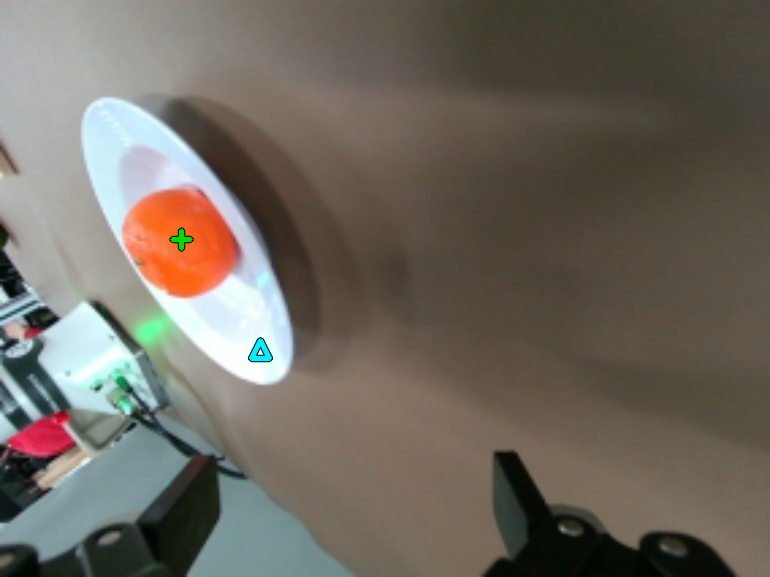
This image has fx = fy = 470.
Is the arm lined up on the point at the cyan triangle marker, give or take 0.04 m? No.
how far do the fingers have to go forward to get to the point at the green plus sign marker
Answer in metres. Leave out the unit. 0.128
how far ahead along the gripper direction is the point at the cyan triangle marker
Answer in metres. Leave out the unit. 0.173
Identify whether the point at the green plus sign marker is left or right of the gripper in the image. left
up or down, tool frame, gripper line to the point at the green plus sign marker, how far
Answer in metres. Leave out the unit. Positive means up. 0.076
